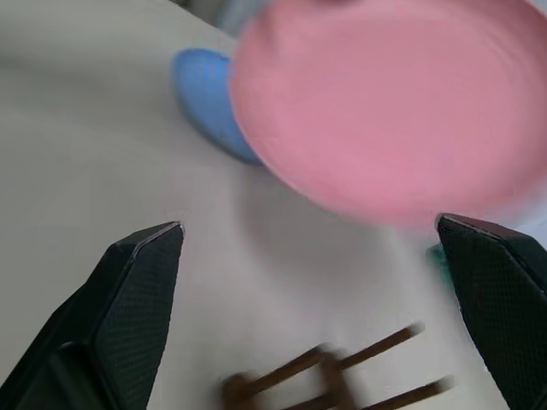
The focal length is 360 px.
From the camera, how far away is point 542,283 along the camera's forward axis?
63 millimetres

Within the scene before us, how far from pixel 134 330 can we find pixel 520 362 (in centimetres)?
7.3

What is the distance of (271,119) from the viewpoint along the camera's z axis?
0.24 m

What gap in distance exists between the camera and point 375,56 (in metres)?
0.25

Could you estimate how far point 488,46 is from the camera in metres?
0.24

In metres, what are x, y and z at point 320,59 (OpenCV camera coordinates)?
(0.033, -0.103, 0.257)

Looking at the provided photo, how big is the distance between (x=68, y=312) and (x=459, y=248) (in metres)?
0.09

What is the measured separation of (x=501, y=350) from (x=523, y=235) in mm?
24

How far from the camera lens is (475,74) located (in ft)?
0.79

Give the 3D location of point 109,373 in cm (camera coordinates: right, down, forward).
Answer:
(-2.8, 2.9, 6.0)

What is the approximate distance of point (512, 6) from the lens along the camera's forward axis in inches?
9.30

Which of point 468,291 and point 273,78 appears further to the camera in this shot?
point 273,78

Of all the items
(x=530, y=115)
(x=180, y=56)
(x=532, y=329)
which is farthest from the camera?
(x=180, y=56)

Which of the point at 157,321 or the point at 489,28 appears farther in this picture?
the point at 489,28

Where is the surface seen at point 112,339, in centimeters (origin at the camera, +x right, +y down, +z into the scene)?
(-2.8, 2.3, 6.1)

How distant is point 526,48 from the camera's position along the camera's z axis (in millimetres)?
234

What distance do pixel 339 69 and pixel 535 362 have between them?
226 millimetres

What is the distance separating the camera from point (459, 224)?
0.09 m

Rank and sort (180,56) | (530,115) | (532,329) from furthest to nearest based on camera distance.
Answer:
(180,56) > (530,115) > (532,329)

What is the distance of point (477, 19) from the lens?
0.25m

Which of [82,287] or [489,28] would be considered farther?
[489,28]

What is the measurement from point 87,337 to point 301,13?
0.858 ft

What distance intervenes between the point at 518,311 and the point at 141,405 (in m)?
0.08
